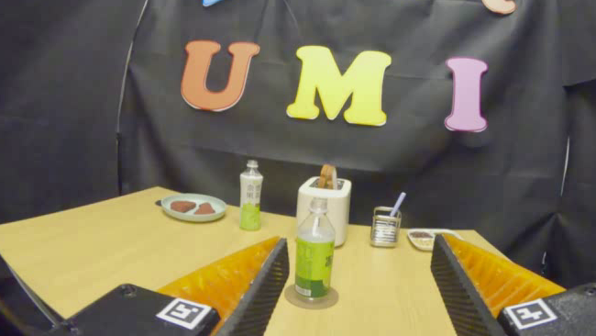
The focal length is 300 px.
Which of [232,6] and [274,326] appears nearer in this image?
[274,326]

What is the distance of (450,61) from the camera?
87.8cm

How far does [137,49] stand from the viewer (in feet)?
3.509

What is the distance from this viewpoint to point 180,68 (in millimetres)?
1069

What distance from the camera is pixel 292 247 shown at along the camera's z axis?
716 millimetres

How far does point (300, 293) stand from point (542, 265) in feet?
3.365

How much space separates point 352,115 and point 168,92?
737 millimetres

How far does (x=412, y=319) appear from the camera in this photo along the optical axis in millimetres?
394

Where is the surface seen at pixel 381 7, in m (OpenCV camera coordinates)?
(0.291, -0.684, 0.920)

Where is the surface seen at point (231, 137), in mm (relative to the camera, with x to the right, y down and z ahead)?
(-243, -119, 1048)

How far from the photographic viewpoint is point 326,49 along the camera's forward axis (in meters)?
0.975

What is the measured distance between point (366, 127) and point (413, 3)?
0.594 metres

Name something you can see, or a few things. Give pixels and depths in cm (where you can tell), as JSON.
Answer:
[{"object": "green label", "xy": [314, 261], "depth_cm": 46.1}, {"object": "round coaster", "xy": [317, 304], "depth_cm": 45.2}, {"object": "white toaster", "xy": [325, 207]}, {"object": "straw", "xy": [398, 204], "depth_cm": 78.3}]

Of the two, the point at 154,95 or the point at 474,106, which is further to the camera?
the point at 154,95

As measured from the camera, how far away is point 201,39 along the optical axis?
41.33 inches

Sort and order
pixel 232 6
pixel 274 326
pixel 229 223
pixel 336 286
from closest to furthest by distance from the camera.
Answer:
pixel 274 326 < pixel 336 286 < pixel 229 223 < pixel 232 6

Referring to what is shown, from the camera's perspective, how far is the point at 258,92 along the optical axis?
102.3cm

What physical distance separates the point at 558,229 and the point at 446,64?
0.858 metres
